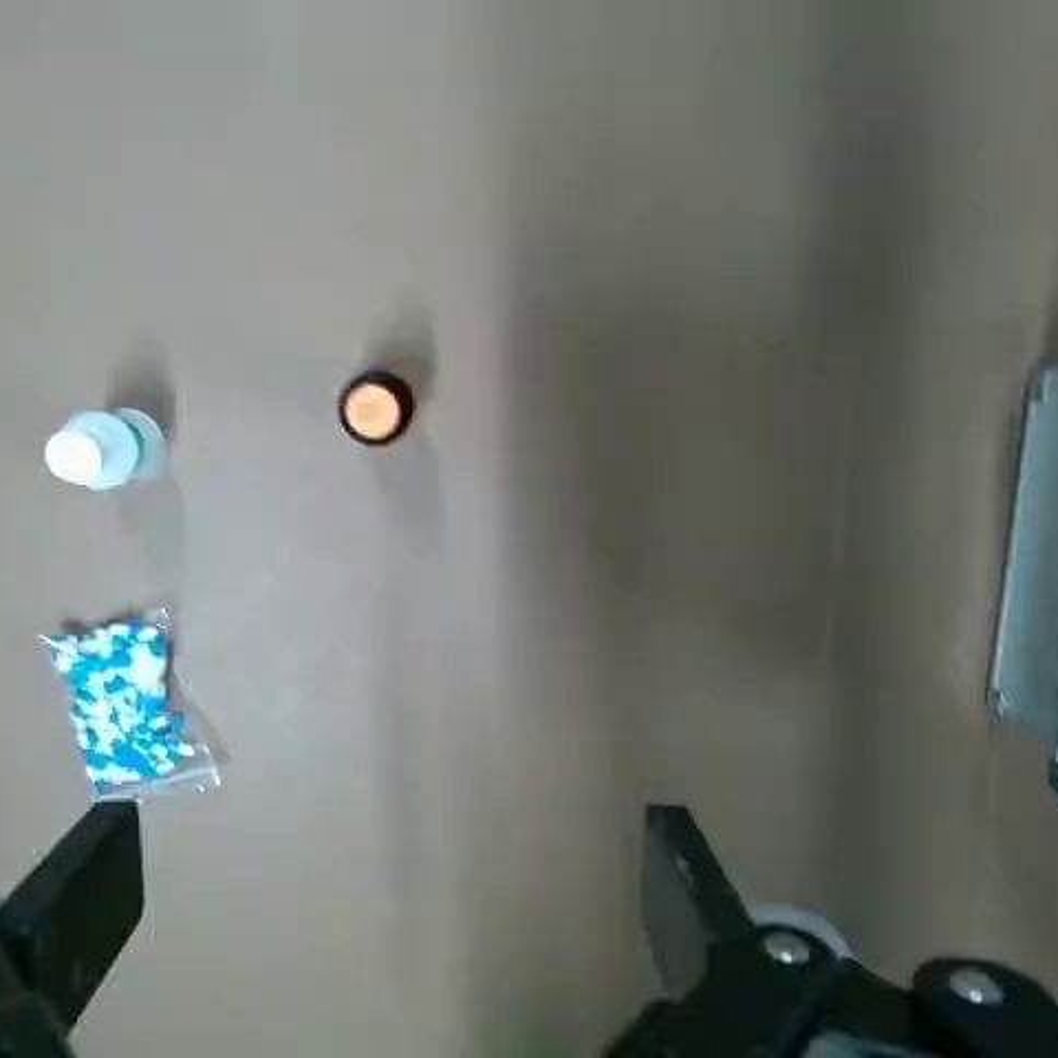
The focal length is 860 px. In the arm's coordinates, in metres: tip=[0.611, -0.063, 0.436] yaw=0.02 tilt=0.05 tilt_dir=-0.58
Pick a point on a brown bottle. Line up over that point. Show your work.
Brown bottle: pixel (375, 406)
Spot straight below the gripper: (415, 518)
Error right in the picture ≈ -0.021 m
Error up in the picture ≈ 0.074 m
Picture right, in the arm's axes = (cos(yaw), sin(yaw)) = (cos(0.02), sin(0.02)) = (1.000, 0.020)
Picture up, in the arm's axes = (-sin(yaw), cos(yaw)) = (-0.020, 1.000)
Move = error right * picture right + error up * picture up = -0.021 * (1.000, 0.020) + 0.074 * (-0.020, 1.000) = (-0.022, 0.074) m
New position = tip + move = (0.611, -0.063) + (-0.022, 0.074) = (0.589, 0.011) m
Distance to move = sqrt((-0.022)^2 + 0.074^2) = 0.077 m
Lined up before moving (within 0.02 m)? 0.077 >= 0.02, so no
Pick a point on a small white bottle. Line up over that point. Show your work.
Small white bottle: pixel (104, 448)
Spot straight below the gripper: (415, 518)
Error right in the picture ≈ -0.177 m
Error up in the picture ≈ 0.053 m
Picture right, in the arm's axes = (cos(yaw), sin(yaw)) = (cos(0.02), sin(0.02)) = (1.000, 0.020)
Picture up, in the arm's axes = (-sin(yaw), cos(yaw)) = (-0.020, 1.000)
Move = error right * picture right + error up * picture up = -0.177 * (1.000, 0.020) + 0.053 * (-0.020, 1.000) = (-0.178, 0.049) m
New position = tip + move = (0.611, -0.063) + (-0.178, 0.049) = (0.433, -0.014) m
Distance to move = sqrt((-0.178)^2 + 0.049^2) = 0.185 m
Lined up before moving (within 0.02 m)? 0.185 >= 0.02, so no
